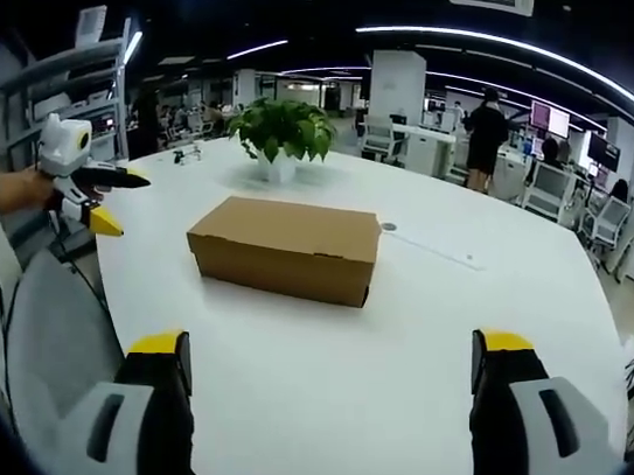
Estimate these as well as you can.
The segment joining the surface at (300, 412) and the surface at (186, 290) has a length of 0.9 ft.
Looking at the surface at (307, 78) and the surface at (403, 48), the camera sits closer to the surface at (403, 48).
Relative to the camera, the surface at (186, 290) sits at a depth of 1.2 ft.
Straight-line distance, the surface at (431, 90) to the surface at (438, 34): 6.7 ft.
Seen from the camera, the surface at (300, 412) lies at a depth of 0.7 ft.
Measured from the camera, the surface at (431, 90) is 16.1 ft away.
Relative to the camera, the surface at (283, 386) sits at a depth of 0.8 ft.
